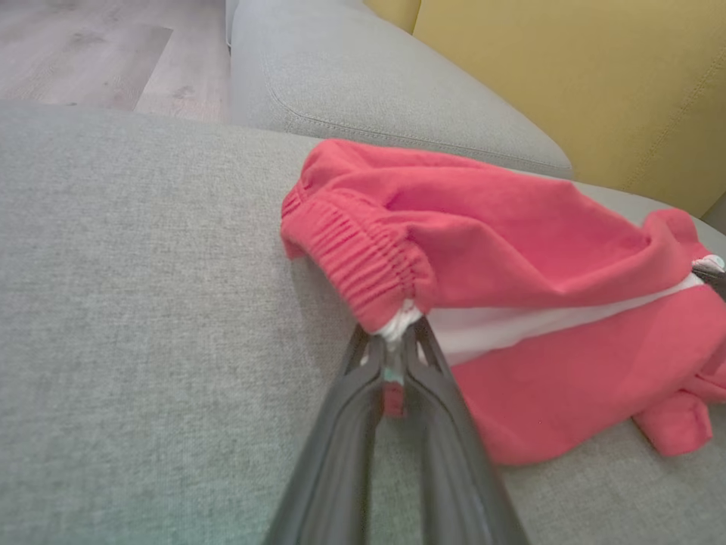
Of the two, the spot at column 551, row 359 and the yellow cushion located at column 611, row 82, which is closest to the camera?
The spot at column 551, row 359
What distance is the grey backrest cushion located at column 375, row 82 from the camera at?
~55.7 cm
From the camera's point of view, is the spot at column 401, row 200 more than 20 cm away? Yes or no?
No
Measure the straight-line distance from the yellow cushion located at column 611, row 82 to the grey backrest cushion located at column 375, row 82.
~43.5 cm
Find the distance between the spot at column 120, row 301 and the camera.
~13.3 cm
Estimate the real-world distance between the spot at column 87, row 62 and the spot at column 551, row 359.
~166.4 cm
